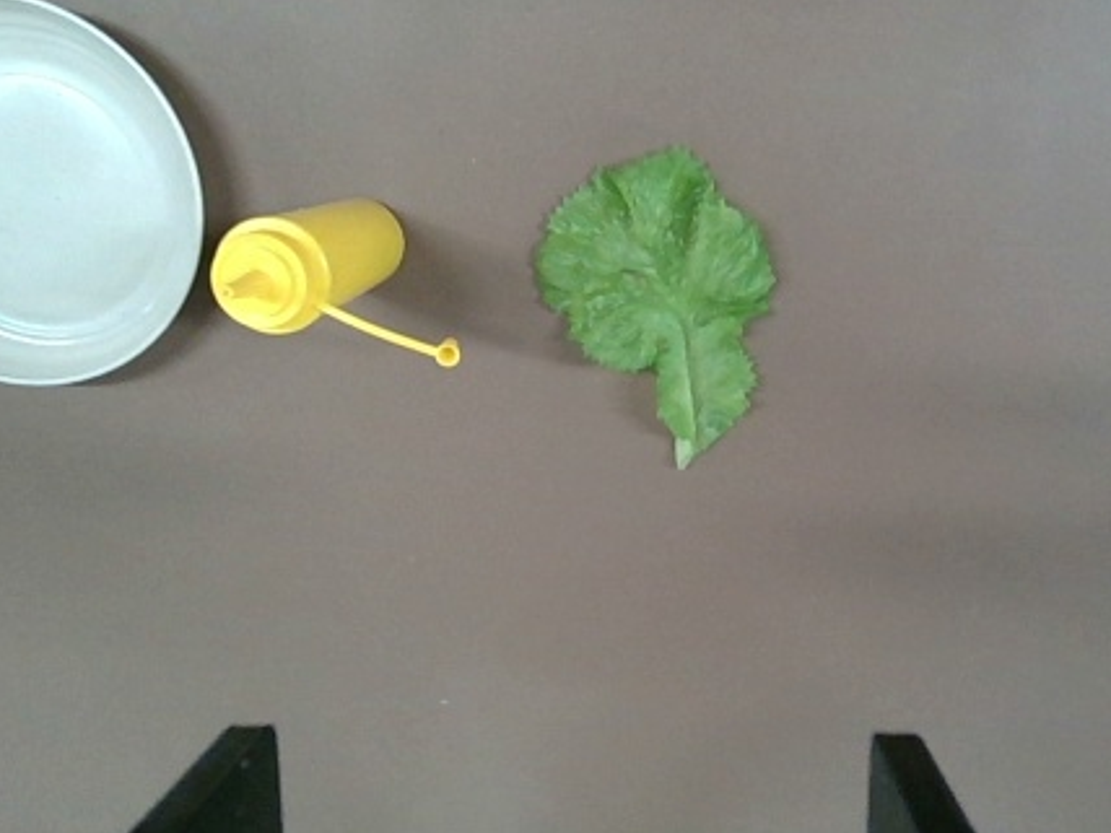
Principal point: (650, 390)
Locate the green lettuce leaf in 3D relative to the camera. Output x, y, z in cm, where the axes are x right, y down, z forward. (0.4, -6.2, 52.4)
How many cm is the yellow squeeze bottle from the camera along each axis? The axes are x right, y down, z forward; give signed x, y, z. (-14.4, -4.7, 39.4)
